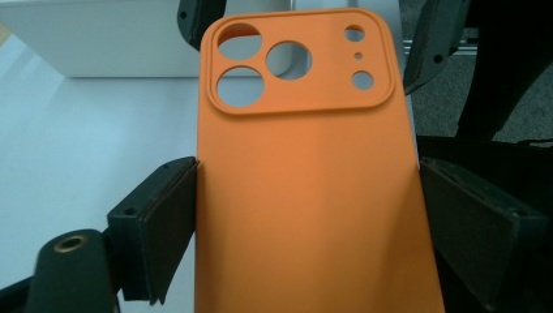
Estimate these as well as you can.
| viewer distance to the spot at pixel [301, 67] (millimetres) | 288 |
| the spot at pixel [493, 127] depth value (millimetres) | 449 |
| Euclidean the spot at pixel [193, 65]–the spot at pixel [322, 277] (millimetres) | 252 |
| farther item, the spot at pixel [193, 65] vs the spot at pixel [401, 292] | spot at pixel [193, 65] |
